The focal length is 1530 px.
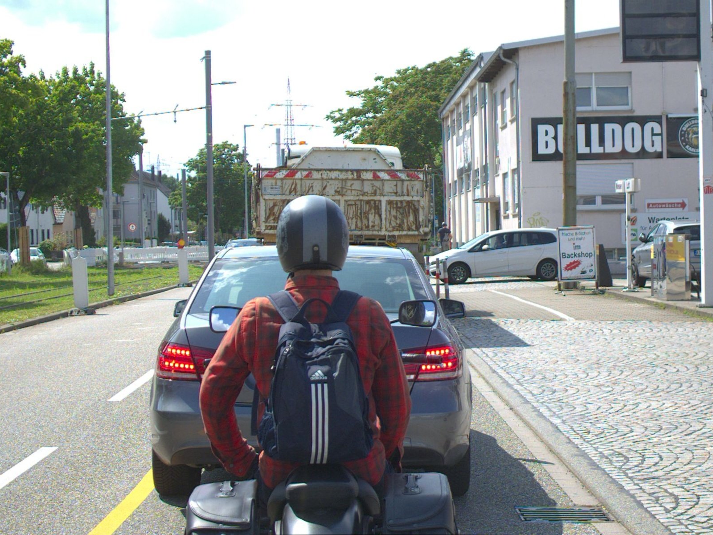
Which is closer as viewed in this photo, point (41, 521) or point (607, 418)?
point (41, 521)

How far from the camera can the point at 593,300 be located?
3138 cm

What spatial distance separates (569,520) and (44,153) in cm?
6678

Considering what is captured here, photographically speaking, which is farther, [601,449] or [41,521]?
[601,449]

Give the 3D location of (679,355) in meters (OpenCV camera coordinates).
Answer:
(3.75, 1.01, 17.72)

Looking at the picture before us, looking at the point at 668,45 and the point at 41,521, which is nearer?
the point at 41,521

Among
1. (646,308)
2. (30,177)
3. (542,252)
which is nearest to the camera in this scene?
(646,308)

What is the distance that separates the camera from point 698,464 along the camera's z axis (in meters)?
9.94

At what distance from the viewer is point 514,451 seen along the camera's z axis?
11.0 metres

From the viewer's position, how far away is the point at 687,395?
45.2 ft

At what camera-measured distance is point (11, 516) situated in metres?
8.52

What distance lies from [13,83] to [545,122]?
20806 millimetres

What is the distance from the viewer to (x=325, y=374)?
183 inches

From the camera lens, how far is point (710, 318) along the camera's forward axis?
24.1 m

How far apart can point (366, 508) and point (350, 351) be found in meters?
0.48

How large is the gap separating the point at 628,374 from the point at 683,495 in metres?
7.06

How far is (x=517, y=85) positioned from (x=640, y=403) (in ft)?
138

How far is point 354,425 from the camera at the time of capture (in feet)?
15.0

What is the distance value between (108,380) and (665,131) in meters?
36.0

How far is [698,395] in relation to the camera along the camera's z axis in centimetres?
1370

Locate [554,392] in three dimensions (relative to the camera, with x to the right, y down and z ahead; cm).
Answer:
(189, 118, 1452)

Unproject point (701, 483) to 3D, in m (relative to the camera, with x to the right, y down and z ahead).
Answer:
(2.12, 1.32, 9.37)

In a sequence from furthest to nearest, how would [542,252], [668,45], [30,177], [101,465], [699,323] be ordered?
[30,177] > [542,252] > [668,45] > [699,323] > [101,465]
